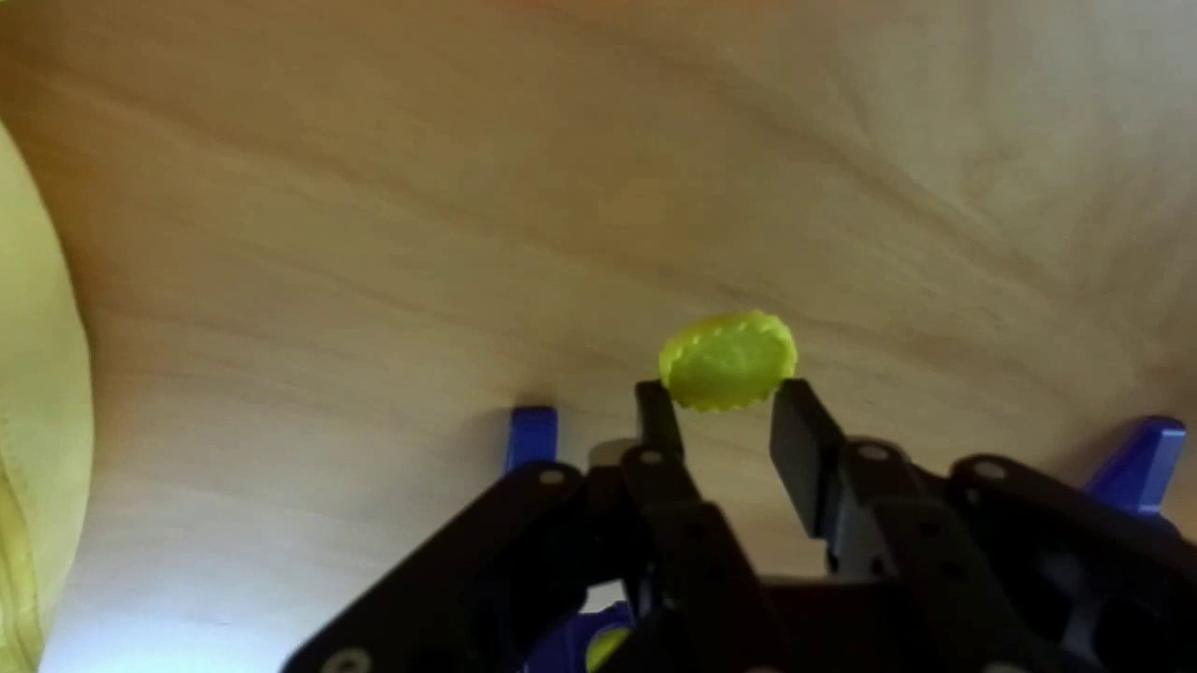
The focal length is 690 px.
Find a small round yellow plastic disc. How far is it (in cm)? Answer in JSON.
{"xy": [729, 358], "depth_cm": 15.7}
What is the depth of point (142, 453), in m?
0.207
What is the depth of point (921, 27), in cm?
16.4
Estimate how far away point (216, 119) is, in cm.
15.1
